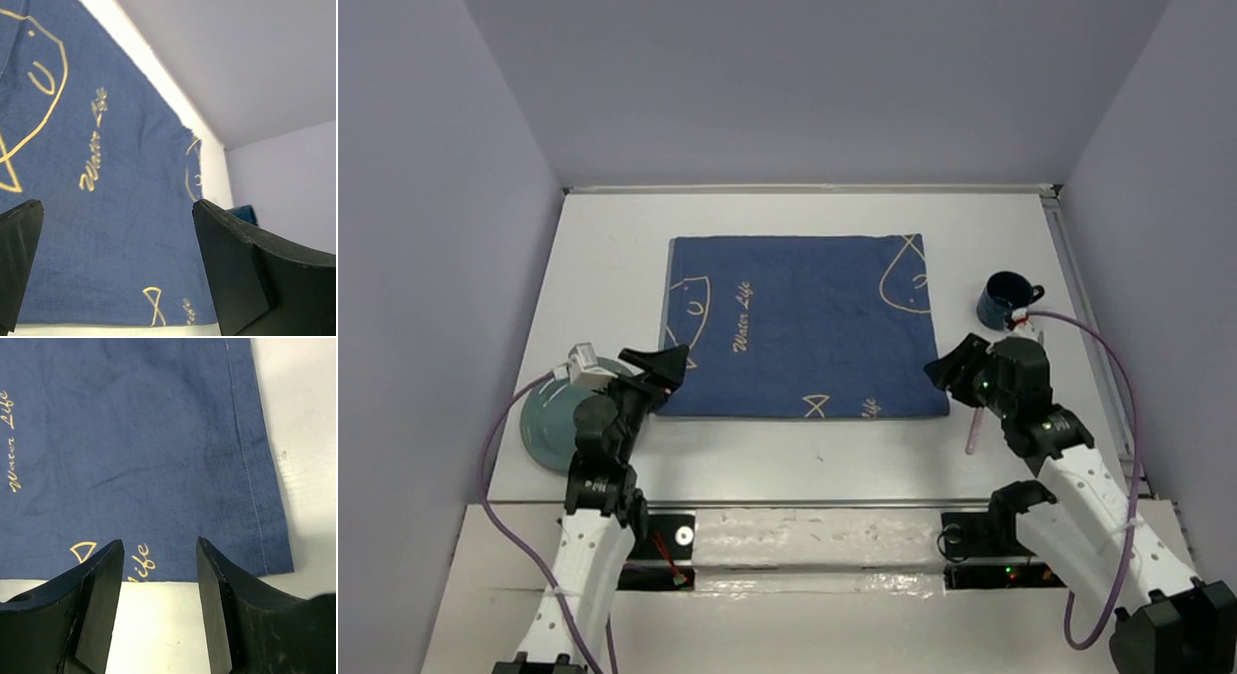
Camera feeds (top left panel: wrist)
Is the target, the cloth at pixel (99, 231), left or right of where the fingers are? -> left
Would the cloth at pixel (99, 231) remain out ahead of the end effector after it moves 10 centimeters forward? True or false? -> False
